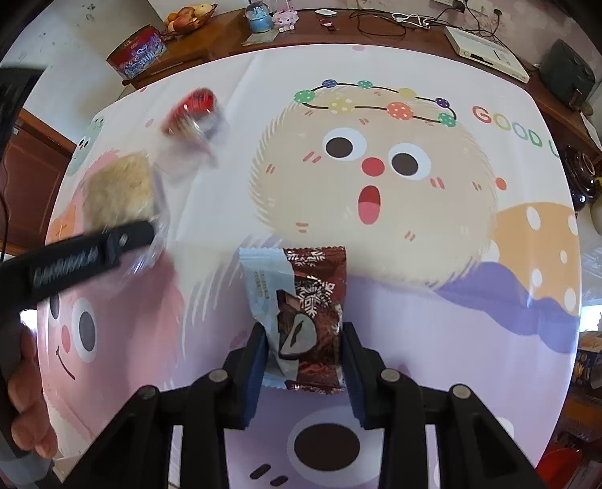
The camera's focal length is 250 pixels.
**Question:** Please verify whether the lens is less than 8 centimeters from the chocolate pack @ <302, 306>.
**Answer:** no

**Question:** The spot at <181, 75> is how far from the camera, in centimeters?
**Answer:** I'd say 23.0 centimeters.

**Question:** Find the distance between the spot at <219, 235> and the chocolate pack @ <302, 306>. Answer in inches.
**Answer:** I'd say 3.1 inches.

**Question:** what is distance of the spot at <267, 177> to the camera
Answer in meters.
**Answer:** Somewhere near 0.159 meters.

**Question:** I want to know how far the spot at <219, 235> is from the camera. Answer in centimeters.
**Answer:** 15.5 centimeters, roughly.

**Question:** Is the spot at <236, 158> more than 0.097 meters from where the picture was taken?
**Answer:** yes

